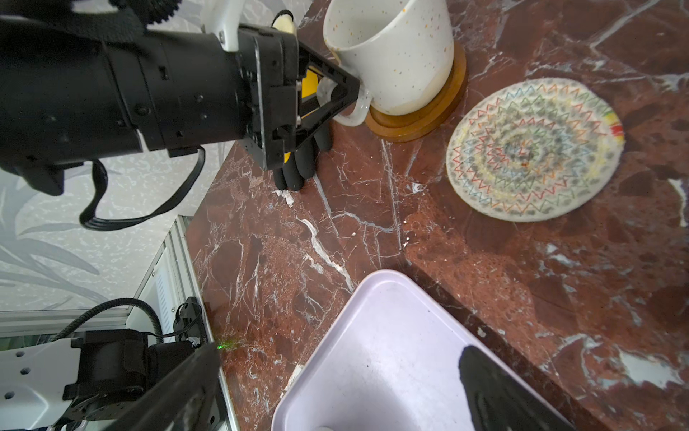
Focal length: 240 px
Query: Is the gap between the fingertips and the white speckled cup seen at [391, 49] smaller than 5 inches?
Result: No.
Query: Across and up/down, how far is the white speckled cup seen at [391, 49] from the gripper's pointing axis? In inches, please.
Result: 1.7 right and 4.3 up
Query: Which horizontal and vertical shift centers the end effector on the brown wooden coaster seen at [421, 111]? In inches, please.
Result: 3.4 right and 2.6 up
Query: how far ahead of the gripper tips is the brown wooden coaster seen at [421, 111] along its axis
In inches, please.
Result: 7.5
